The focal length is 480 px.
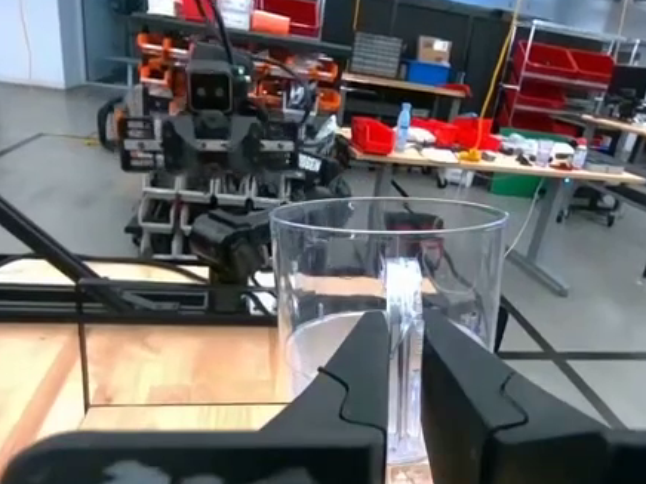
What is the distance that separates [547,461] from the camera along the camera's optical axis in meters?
0.043

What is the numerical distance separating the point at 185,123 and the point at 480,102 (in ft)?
15.787

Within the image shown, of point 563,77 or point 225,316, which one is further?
point 563,77

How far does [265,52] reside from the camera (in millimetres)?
2087

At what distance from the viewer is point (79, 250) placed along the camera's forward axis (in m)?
2.496

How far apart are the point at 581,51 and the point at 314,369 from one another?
5562 millimetres

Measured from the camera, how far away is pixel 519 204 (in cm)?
438.0

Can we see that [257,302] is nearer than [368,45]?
Yes

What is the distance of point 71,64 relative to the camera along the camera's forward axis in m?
4.799

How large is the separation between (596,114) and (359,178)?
2142mm

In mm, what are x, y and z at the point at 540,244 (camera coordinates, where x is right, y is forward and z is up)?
(1460, 3120, -20)

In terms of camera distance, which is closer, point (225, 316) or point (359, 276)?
point (359, 276)

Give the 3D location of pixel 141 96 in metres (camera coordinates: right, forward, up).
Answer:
(-0.820, 2.233, 0.659)

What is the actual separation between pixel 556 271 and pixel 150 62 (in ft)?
8.918

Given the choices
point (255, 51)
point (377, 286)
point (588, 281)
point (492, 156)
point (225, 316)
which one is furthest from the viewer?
point (588, 281)

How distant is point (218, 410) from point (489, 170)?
7.316 ft

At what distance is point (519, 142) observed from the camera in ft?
9.056

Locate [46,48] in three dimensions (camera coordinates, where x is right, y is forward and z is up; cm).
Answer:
(-258.8, 466.2, 182.3)

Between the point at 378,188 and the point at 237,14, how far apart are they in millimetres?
1182

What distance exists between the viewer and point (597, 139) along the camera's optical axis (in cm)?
420.2

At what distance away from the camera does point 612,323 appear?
8.456 feet

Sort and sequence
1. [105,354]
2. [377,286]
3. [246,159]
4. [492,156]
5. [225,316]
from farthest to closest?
[492,156], [225,316], [105,354], [246,159], [377,286]

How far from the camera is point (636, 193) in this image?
3.531 meters
